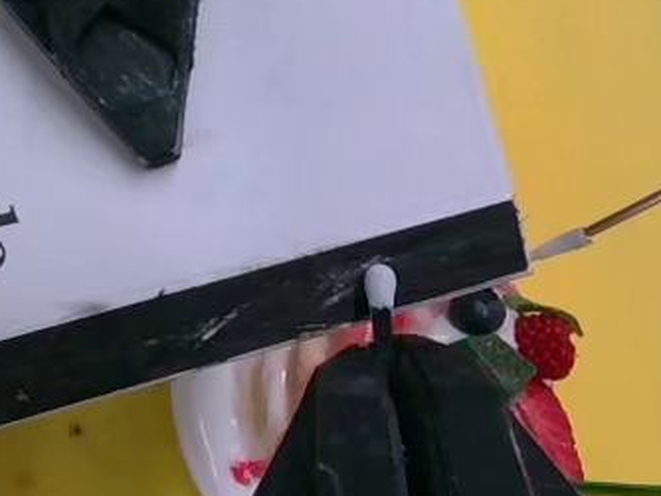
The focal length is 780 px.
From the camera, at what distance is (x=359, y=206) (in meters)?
0.11

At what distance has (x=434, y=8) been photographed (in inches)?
4.81

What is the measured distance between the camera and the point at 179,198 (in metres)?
0.11

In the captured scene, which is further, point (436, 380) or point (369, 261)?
point (369, 261)

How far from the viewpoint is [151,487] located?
0.22 m

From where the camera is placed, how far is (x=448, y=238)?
0.12 m

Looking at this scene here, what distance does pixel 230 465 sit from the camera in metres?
0.22

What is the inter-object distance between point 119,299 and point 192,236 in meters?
0.01

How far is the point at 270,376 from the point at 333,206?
0.393ft

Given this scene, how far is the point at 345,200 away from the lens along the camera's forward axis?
11.4 cm

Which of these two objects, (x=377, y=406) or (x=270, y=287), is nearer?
(x=377, y=406)

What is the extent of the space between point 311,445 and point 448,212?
5.3cm

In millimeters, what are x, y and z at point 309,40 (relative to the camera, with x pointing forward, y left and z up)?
(117, 3, 31)

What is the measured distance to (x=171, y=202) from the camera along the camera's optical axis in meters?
0.11

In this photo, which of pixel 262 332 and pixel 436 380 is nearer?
pixel 436 380

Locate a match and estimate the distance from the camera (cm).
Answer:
[378, 295], 10.9 cm

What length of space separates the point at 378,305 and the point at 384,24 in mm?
44

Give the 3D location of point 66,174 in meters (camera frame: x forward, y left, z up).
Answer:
(0.106, 0.036, 0.010)
